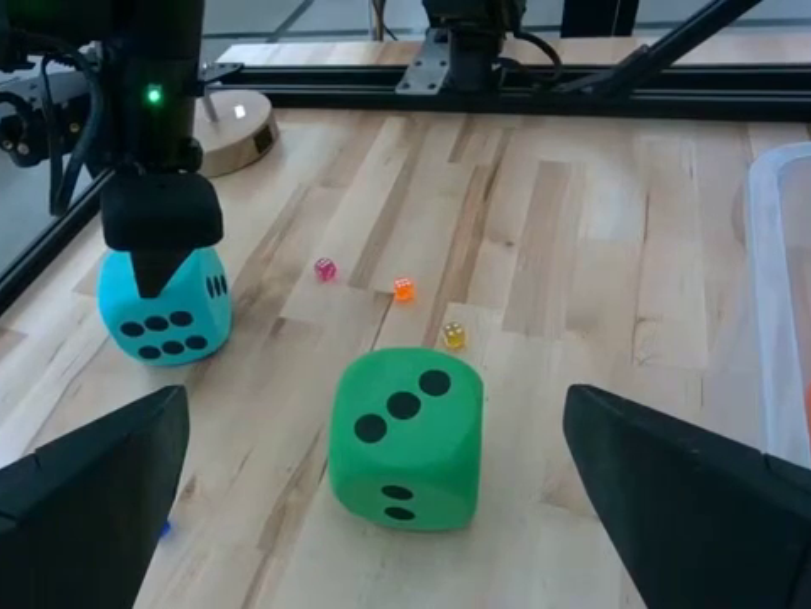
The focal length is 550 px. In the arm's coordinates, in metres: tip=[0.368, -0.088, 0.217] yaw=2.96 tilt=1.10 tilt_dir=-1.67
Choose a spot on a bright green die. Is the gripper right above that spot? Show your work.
Bright green die: pixel (406, 423)
Going straight down, the gripper lands: below the image
Offset right in the image ~ 0.003 m
Offset up in the image ~ 0.085 m
Image right, in the arm's axes = (cos(yaw), sin(yaw)) = (cos(2.96), sin(2.96)) = (-0.984, 0.181)
Image up, in the arm's axes = (-sin(yaw), cos(yaw)) = (-0.181, -0.984)
Move = offset right * image right + offset up * image up = 0.003 * (-0.984, 0.181) + 0.085 * (-0.181, -0.984) = (-0.018, -0.083) m
Goal = tip + move = (0.368, -0.088) + (-0.018, -0.083) = (0.350, -0.171) m
Length of the move = sqrt((-0.018)**2 + (-0.083)**2) = 0.085 m
Lined up (within 0.02 m)? 0.085 >= 0.02, so no
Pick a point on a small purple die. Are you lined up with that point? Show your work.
Small purple die: pixel (323, 268)
Going straight down, the gripper lands: below the image
Offset right in the image ~ -0.056 m
Offset up in the image ~ 0.287 m
Image right, in the arm's axes = (cos(yaw), sin(yaw)) = (cos(2.96), sin(2.96)) = (-0.984, 0.181)
Image up, in the arm's axes = (-sin(yaw), cos(yaw)) = (-0.181, -0.984)
Move = offset right * image right + offset up * image up = -0.056 * (-0.984, 0.181) + 0.287 * (-0.181, -0.984) = (0.003, -0.293) m
Goal = tip + move = (0.368, -0.088) + (0.003, -0.293) = (0.371, -0.381) m
Length of the move = sqrt(0.003**2 + (-0.293)**2) = 0.293 m
Lined up (within 0.02 m)? 0.293 >= 0.02, so no
